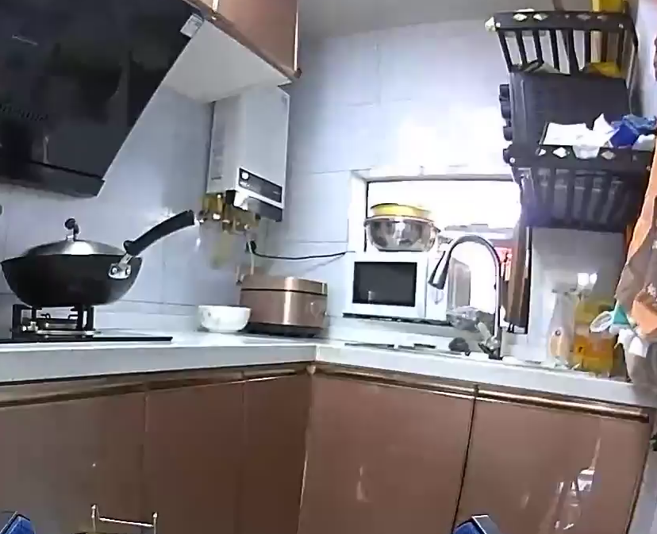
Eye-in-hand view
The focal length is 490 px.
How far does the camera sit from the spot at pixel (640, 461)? Maybe 0.894 m.
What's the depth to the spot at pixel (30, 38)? The spot at pixel (30, 38) sits about 0.781 m away.
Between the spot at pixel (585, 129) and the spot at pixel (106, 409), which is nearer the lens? That's the spot at pixel (106, 409).
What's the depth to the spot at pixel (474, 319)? Depth: 1.579 m.
